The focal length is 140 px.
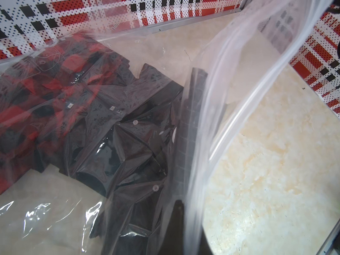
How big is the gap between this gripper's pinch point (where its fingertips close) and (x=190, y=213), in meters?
0.017

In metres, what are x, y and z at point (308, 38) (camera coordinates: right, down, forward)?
(0.515, -0.309, 0.480)

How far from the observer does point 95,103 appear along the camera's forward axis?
1.092ft

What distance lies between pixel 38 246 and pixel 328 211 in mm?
623

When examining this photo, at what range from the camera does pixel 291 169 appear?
35.5cm

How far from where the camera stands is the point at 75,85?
345mm

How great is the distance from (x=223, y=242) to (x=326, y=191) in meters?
0.317

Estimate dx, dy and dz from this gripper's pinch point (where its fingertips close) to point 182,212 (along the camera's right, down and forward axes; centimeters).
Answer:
(-0.2, -0.5, -1.5)

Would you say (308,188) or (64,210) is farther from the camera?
(308,188)

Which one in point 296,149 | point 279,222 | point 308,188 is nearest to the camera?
point 279,222

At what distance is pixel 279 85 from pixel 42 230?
0.699m

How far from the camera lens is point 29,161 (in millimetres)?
298

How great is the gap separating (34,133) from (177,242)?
368 millimetres

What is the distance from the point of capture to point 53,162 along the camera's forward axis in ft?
0.989

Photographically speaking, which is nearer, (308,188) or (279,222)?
(279,222)

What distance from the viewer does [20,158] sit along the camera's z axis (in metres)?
0.297

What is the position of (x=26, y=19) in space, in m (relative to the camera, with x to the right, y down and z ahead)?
(-0.345, -0.245, 0.378)

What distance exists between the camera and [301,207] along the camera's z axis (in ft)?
1.059

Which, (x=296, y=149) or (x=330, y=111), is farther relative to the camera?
(x=330, y=111)

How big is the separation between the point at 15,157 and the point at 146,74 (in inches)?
12.16

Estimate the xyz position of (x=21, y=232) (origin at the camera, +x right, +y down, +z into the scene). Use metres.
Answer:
(-0.252, 0.168, 0.271)

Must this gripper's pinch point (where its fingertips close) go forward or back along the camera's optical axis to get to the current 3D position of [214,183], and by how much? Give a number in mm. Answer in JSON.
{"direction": "forward", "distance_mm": 231}

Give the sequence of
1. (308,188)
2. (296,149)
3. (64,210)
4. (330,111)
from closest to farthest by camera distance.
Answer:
(64,210), (308,188), (296,149), (330,111)

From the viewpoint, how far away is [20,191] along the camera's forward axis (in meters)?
0.291

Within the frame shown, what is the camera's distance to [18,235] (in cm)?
26.9

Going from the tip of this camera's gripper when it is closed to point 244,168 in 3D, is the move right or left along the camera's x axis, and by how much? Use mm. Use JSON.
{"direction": "right", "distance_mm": 181}

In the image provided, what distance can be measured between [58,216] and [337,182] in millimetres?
668
